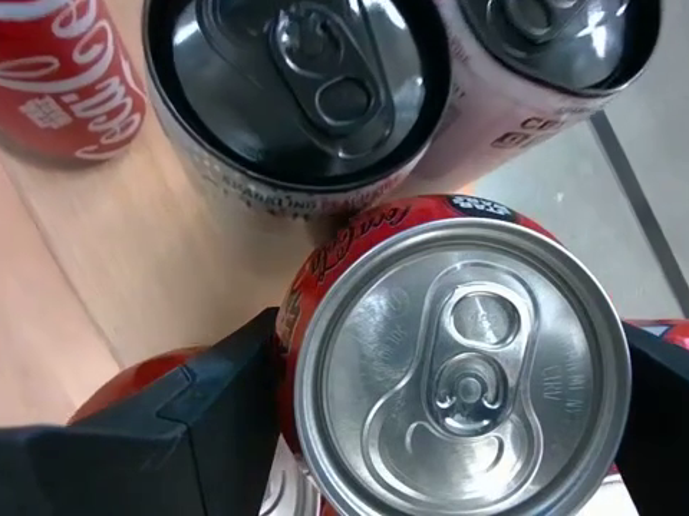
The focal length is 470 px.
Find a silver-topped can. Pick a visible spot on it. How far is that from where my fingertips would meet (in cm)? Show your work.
Where the fingertips would meet: pixel (448, 334), depth ≈ 10.9 cm
Silver-topped can: pixel (302, 85), depth ≈ 8.2 cm
Forward = object depth - fingertip depth = 8.2 - 10.9 = -2.7 cm
Right of the fingertips ≈ -2.8 cm
Down from the fingertips ≈ -4.8 cm
Total distance = √(forward² + right² + down²) = √((-2.7)² + (-2.8)² + (-4.8)²) = 6.2 cm
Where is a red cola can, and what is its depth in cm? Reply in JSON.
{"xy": [455, 381], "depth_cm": 7.4}
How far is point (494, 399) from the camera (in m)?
0.074
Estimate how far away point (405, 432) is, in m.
0.073
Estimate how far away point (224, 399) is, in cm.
6.9
